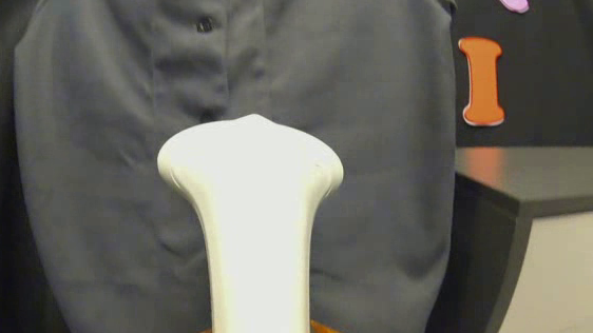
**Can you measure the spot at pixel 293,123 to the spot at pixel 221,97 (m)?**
0.07m

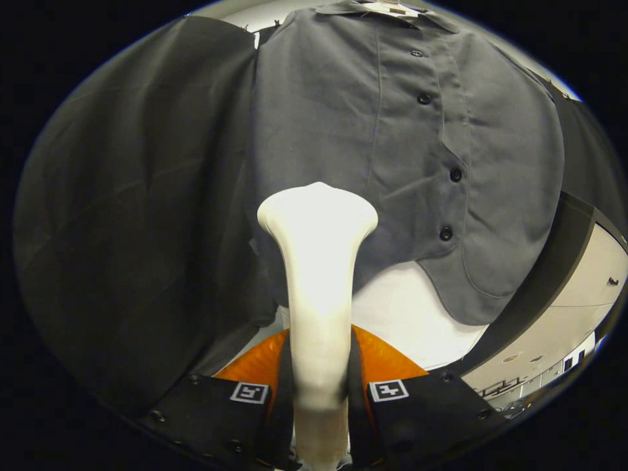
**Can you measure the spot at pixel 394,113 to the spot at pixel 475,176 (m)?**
0.12m

